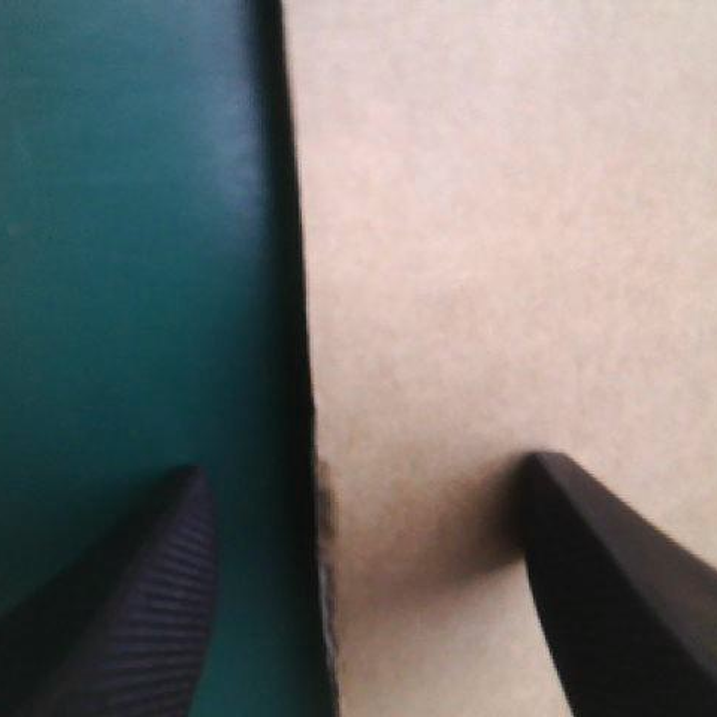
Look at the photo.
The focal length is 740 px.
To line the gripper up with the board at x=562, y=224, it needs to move 28 millimeters to the right.
